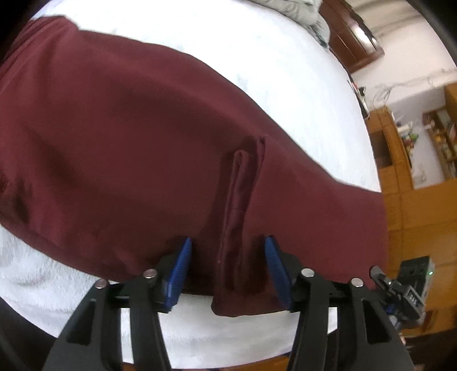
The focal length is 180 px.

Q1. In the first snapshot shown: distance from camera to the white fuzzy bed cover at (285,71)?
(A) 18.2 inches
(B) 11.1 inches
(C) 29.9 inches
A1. B

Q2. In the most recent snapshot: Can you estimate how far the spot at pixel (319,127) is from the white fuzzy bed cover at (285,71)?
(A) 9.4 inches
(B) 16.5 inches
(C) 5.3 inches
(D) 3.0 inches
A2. C

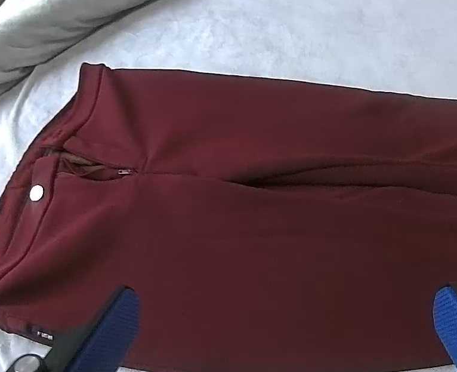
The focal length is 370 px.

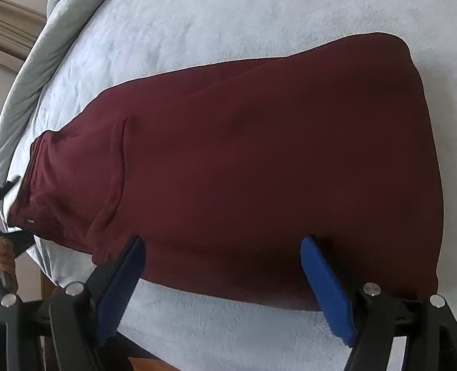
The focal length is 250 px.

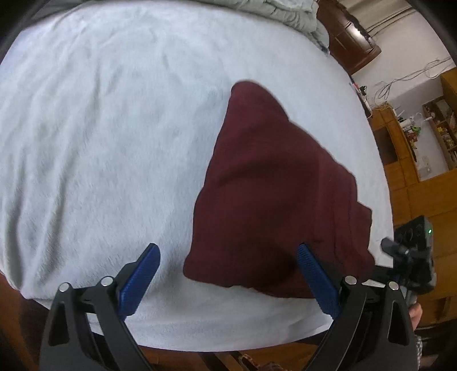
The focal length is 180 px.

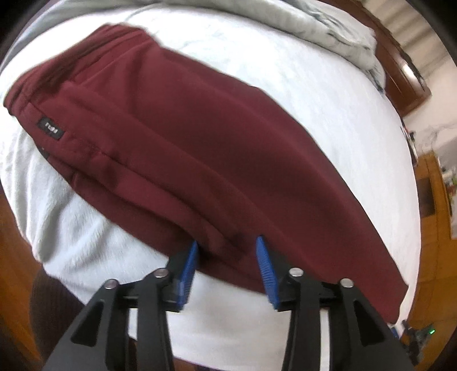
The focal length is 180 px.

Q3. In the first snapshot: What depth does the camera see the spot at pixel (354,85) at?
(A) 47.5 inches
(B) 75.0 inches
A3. A

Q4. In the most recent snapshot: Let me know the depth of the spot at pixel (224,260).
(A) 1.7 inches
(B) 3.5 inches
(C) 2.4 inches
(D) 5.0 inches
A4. D

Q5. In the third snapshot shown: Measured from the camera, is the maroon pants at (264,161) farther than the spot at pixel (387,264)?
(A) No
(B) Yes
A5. B

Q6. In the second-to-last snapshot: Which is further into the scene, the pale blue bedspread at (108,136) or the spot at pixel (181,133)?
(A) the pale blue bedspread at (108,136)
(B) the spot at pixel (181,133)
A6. B

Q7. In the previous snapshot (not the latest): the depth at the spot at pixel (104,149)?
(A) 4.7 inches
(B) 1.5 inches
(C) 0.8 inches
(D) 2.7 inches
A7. A

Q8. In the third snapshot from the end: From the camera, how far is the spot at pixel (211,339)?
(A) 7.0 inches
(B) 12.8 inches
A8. A

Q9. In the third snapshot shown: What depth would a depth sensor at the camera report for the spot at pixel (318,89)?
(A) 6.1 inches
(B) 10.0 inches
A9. A

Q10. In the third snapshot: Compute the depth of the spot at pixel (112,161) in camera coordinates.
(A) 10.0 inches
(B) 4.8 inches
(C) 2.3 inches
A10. A

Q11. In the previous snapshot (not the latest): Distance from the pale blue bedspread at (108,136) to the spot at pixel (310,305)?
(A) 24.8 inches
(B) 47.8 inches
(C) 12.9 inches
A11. C

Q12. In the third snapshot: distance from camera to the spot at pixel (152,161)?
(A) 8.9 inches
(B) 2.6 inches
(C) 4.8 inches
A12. A

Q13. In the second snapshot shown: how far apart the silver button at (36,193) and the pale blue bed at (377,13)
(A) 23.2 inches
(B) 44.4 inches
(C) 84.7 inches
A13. A

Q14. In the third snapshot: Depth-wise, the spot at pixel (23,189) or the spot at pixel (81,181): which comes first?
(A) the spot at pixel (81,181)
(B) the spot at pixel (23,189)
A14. A

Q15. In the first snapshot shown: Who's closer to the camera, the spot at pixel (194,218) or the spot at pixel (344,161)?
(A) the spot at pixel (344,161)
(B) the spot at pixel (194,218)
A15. B

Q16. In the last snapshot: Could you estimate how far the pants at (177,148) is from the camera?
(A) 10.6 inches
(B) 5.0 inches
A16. B

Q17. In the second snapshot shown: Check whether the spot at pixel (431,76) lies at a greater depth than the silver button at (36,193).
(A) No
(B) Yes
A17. B

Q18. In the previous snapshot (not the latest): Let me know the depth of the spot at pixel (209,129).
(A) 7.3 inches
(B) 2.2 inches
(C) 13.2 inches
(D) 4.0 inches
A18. A

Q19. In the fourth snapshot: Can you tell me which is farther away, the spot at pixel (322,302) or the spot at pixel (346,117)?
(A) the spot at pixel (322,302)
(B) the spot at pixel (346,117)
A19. B

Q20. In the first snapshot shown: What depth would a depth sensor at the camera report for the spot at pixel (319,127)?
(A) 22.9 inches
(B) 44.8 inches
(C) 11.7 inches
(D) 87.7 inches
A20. C

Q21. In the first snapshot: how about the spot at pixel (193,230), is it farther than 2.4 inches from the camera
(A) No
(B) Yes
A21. B

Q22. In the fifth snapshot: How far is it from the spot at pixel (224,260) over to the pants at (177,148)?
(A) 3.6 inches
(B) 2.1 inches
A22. A

